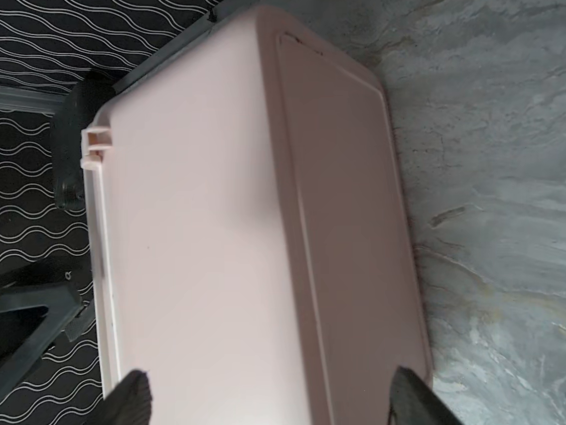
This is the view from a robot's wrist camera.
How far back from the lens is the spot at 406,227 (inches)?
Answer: I'd estimate 9.2 in.
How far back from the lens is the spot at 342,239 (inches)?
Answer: I'd estimate 5.9 in.
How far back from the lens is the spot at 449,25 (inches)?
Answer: I'd estimate 8.4 in.
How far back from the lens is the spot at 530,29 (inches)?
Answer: I'd estimate 7.3 in.
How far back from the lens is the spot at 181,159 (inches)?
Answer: I'd estimate 6.2 in.
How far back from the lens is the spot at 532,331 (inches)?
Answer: I'd estimate 7.7 in.
